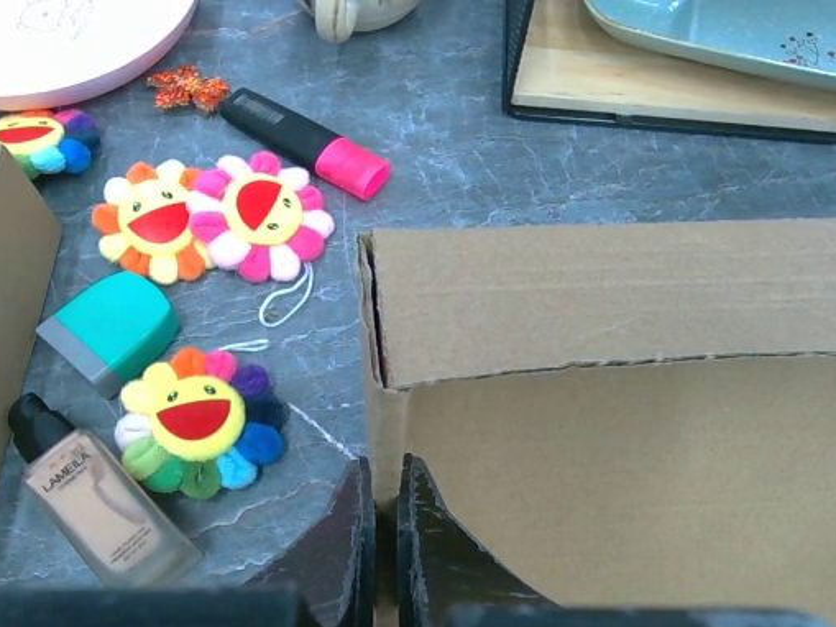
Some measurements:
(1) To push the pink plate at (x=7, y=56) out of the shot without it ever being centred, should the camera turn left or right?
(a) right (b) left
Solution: a
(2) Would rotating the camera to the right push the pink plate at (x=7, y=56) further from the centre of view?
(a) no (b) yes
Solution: b
